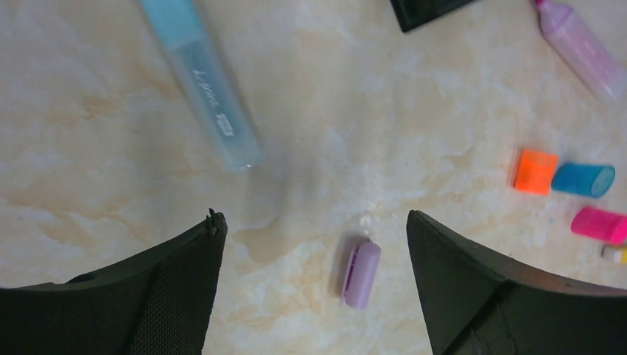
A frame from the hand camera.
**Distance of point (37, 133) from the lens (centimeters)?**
17.0 centimeters

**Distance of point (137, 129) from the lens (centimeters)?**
18.1 centimeters

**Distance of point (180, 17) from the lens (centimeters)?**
16.3 centimeters

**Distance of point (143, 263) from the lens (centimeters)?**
8.8 centimeters

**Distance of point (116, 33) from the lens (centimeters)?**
17.2 centimeters

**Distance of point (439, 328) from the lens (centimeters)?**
10.9 centimeters

